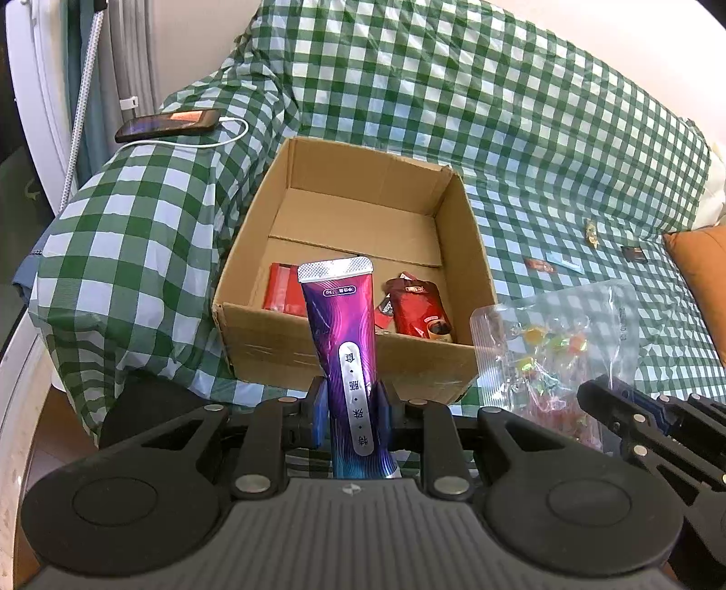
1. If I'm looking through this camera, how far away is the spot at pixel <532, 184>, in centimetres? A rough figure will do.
76
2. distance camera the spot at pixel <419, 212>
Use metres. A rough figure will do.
0.58
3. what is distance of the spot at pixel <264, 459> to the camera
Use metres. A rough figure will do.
0.07
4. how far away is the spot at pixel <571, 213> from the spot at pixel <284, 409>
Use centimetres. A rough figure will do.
93
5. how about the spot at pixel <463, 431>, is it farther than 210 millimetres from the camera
no
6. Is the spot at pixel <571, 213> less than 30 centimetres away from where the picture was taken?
no
